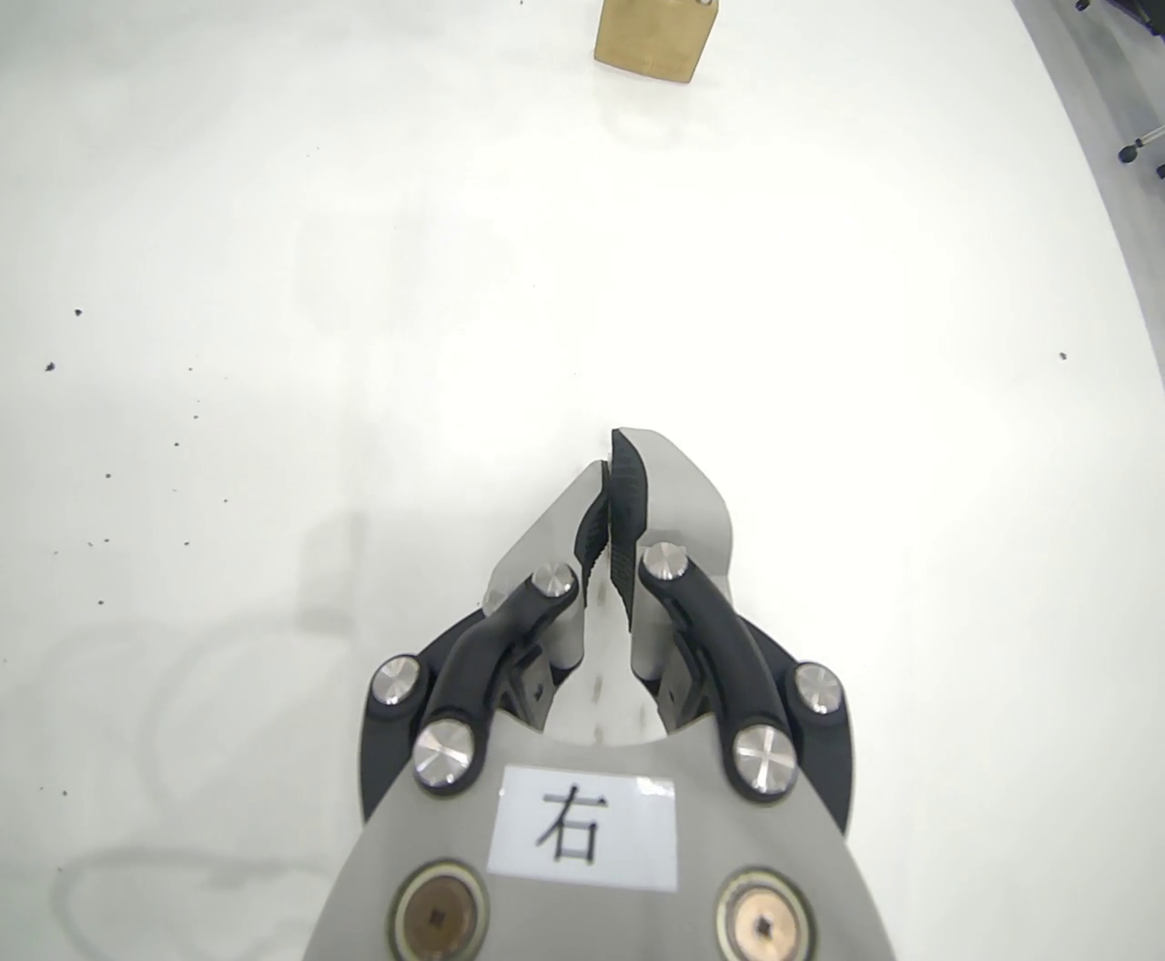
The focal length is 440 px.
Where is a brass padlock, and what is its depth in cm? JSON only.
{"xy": [655, 39], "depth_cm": 17.0}
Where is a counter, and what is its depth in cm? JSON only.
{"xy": [274, 275], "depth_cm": 14.3}
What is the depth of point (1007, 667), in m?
0.158
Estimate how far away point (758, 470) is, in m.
0.155
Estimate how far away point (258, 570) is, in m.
0.127
